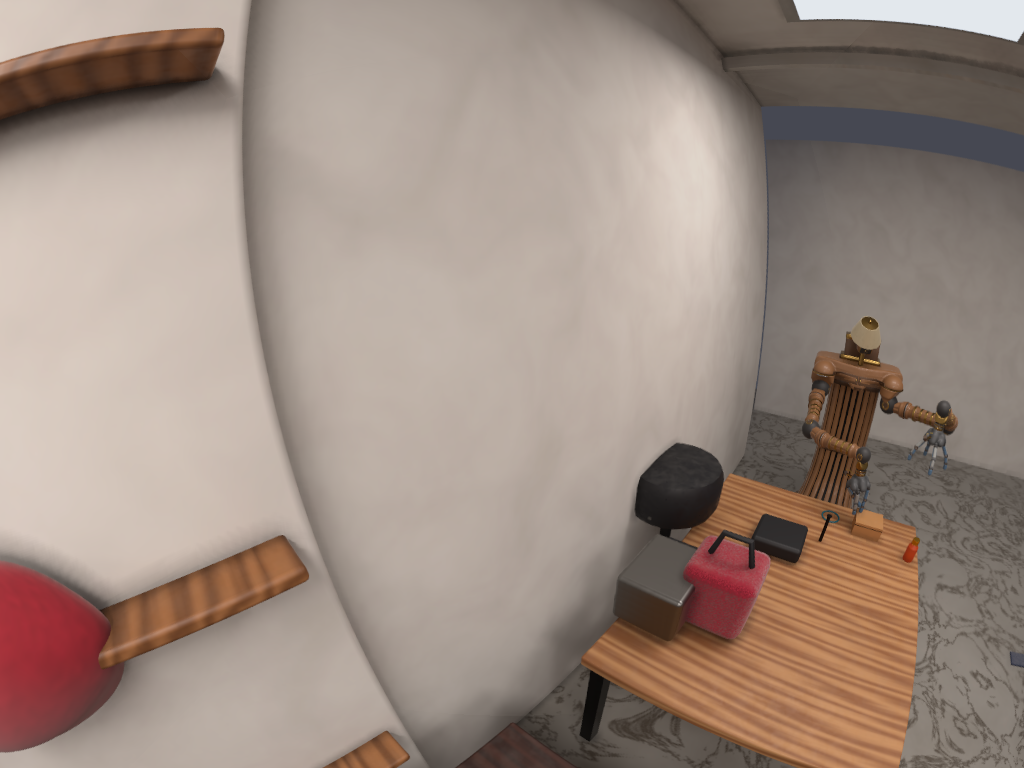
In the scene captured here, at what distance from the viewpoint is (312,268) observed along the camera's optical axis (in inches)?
25.01

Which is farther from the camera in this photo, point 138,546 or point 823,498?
point 823,498

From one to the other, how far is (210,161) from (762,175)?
369.0 centimetres

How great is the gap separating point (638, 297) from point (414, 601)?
3.977ft

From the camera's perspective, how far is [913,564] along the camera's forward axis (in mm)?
1199

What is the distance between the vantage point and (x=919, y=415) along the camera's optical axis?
5.229ft

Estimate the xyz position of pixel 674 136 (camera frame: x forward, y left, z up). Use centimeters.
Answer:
(147.7, -68.4, 104.2)

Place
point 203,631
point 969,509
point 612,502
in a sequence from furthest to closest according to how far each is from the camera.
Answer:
point 969,509 → point 612,502 → point 203,631

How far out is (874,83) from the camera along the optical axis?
1.564 meters

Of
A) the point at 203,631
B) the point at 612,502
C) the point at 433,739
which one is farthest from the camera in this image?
the point at 612,502

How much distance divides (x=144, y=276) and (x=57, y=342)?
5.71 inches

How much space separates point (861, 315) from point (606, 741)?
4.653 meters

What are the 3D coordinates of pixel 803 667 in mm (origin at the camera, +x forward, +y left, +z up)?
(967, -996, -969)

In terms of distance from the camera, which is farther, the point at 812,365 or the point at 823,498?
the point at 812,365

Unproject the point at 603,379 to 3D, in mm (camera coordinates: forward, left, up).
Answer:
(1369, -301, 15)

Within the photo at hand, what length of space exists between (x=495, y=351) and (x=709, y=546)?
3.367 ft

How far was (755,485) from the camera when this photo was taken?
6.729 ft

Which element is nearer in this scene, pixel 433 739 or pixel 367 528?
pixel 367 528

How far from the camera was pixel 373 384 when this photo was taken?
2.525 ft

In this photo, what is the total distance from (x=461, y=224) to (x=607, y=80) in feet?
2.642

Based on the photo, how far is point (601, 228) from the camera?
3.946 ft

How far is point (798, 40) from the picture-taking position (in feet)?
4.655

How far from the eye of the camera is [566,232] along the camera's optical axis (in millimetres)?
1088
